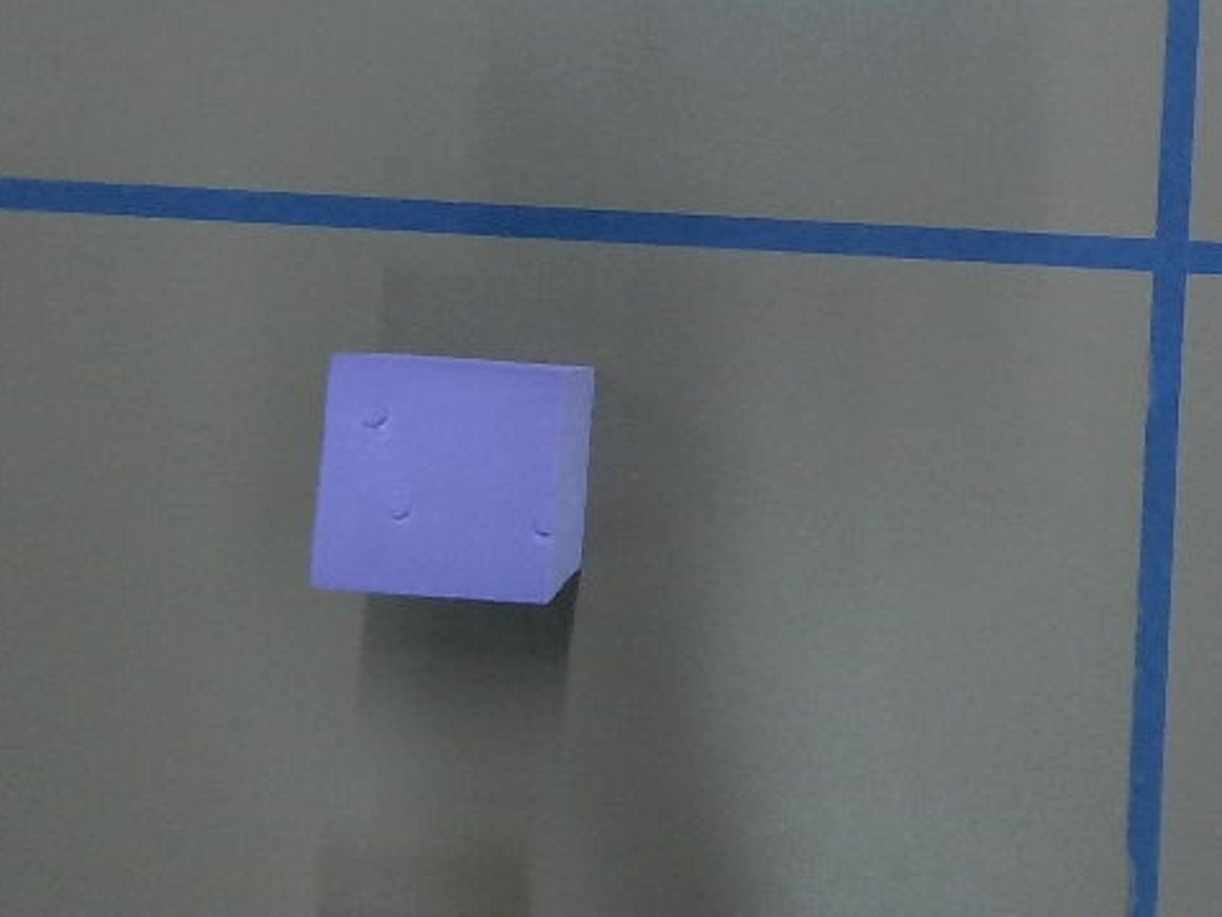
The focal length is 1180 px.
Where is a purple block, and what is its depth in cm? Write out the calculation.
Position in the image: (452, 467)
Edges: (444, 594), (461, 359)
Size in pixels = sqrt((461 - 444)^2 + (594 - 359)^2) = 236 px
Real size ≈ 6.0 cm
Distance = focal length * real size / size in pixels = 1180 * 6.0 / 236 = 30.0 cm
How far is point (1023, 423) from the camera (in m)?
0.36
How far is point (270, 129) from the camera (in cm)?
36.6
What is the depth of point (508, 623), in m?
0.36
